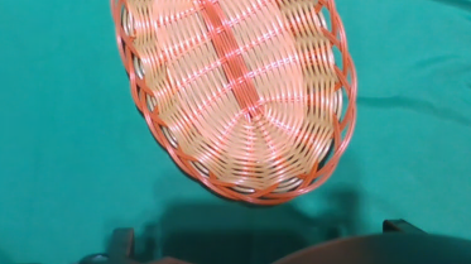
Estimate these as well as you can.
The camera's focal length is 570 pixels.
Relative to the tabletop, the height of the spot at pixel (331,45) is 0.027 metres.
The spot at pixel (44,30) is 0.000 metres above the tabletop.
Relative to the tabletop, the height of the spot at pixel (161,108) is 0.022 metres.
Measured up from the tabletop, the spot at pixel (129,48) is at 0.029 metres.
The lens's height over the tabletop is 0.424 metres.
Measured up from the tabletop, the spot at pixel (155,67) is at 0.018 metres.
